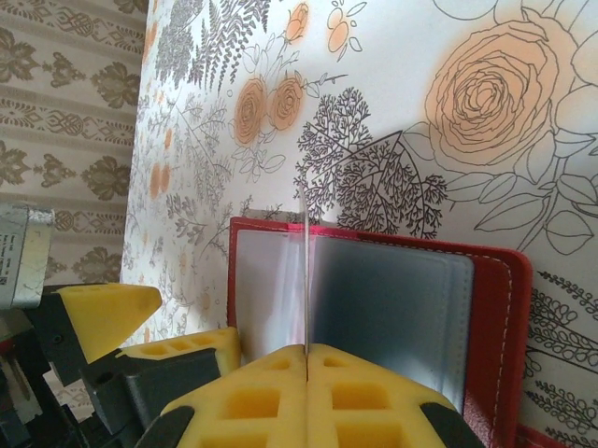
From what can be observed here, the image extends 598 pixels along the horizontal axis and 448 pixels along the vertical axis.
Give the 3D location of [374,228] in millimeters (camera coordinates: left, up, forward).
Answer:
(-26, -2, 129)

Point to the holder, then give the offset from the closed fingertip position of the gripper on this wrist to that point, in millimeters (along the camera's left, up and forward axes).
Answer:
(500, 317), offset (-42, 15, -14)

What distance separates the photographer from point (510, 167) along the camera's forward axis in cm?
9.2

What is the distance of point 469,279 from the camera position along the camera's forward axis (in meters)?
0.082

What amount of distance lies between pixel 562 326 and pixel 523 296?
1.1 centimetres

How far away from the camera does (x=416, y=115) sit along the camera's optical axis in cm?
11.8

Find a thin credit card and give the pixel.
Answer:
(306,271)

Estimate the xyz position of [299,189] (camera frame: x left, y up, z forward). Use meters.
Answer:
(0.001, 0.016, 0.169)

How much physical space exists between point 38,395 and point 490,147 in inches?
7.37

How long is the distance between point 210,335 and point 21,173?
48.7 cm

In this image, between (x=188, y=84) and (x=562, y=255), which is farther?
(x=188, y=84)

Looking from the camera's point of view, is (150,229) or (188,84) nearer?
(188,84)

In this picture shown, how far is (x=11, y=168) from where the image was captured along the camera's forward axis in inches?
19.38

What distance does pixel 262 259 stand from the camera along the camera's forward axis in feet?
0.545

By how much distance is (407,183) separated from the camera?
0.119 metres

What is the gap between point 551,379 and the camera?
0.268 feet

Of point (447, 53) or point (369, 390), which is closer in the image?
point (369, 390)

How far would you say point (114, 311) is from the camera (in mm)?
241

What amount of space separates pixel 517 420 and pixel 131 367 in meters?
0.127
